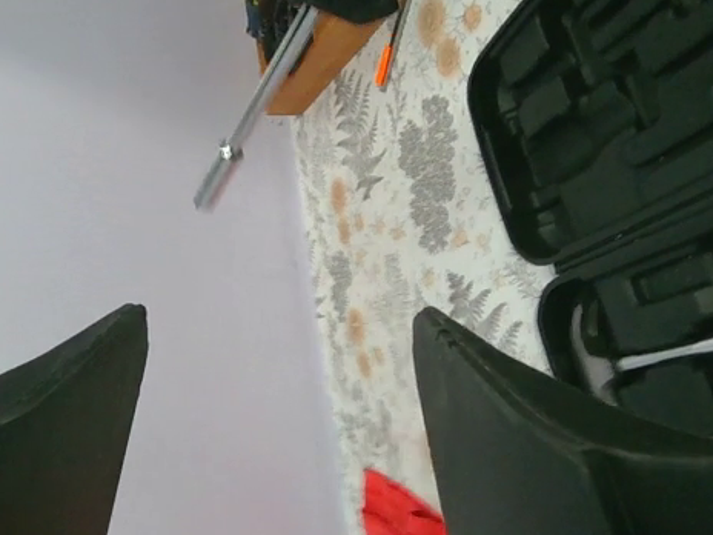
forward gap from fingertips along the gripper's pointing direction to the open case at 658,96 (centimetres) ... 14.9
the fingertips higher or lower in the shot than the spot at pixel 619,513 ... higher
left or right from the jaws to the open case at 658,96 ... right
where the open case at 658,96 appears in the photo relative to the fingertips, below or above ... above
